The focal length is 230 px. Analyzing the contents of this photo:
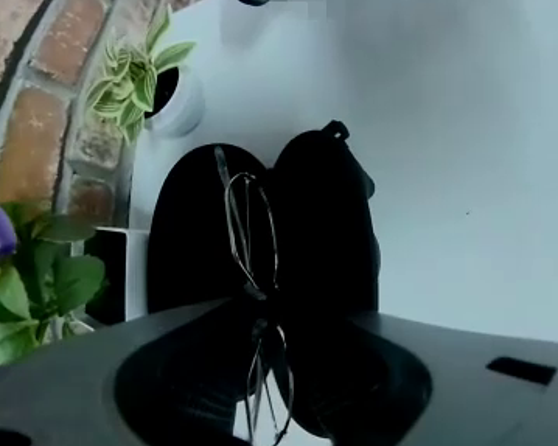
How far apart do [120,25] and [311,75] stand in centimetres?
21.7

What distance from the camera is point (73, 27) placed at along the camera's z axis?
117 mm

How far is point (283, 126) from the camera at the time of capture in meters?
0.161

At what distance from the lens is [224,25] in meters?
0.183

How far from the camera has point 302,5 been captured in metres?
0.158

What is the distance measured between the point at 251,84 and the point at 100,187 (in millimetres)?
161

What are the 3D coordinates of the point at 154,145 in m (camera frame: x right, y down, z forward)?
(-0.120, -0.072, 0.199)

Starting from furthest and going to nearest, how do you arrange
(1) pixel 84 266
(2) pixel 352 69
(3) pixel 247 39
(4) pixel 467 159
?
(3) pixel 247 39 > (2) pixel 352 69 > (4) pixel 467 159 > (1) pixel 84 266

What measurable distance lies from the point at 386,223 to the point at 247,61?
0.565 feet

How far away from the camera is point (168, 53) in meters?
0.119

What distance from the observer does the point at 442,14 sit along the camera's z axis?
0.122 m

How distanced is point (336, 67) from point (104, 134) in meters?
0.210

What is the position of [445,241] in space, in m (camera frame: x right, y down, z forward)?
(0.101, 0.014, 0.129)

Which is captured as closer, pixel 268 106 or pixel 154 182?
pixel 268 106

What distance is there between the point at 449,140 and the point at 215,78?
196mm

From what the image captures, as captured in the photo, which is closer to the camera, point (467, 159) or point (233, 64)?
point (467, 159)

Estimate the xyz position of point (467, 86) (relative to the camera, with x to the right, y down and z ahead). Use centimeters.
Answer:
(13.4, -8.9, 12.1)

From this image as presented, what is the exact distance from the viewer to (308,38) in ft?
0.513

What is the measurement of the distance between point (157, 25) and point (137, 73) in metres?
0.041

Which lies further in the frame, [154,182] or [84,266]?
[154,182]

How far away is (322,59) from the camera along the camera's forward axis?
0.153 metres

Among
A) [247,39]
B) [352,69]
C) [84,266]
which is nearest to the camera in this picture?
[84,266]

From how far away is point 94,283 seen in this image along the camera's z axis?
86 mm
